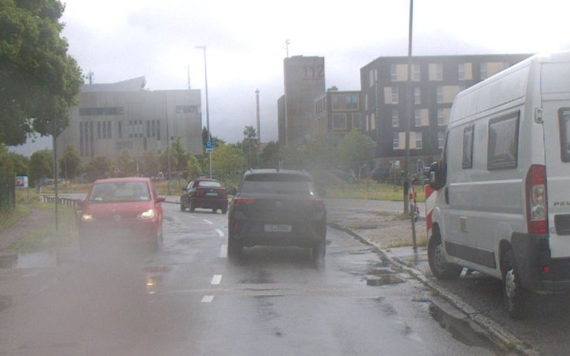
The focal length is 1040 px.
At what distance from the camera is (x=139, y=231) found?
71.0 feet

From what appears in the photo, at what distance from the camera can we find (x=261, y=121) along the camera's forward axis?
57.8 feet

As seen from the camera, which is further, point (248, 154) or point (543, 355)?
point (248, 154)

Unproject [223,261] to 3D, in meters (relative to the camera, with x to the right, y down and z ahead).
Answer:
(-1.04, 1.35, 17.63)

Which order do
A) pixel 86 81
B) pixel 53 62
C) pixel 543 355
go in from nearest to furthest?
1. pixel 543 355
2. pixel 53 62
3. pixel 86 81

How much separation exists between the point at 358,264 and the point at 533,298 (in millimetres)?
7519

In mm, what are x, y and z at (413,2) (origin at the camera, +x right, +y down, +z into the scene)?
(3901, -5074, 31476)

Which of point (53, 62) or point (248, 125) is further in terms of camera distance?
point (53, 62)

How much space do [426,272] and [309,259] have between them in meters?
3.12

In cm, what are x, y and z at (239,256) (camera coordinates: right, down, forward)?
(-77, 126, 1773)

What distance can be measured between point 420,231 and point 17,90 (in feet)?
63.7

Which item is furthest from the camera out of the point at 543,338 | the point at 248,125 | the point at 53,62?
the point at 53,62

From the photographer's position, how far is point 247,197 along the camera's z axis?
695 inches

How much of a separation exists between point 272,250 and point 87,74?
1971cm

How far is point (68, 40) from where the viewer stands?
40.4 meters

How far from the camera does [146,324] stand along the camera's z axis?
10.4 metres

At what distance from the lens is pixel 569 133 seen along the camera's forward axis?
9.40 meters

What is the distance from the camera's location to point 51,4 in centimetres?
4225

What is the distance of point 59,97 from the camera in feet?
113

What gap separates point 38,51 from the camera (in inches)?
1321

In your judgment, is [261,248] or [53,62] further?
[53,62]

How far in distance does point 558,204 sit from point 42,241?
17.4m

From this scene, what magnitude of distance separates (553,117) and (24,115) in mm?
26547
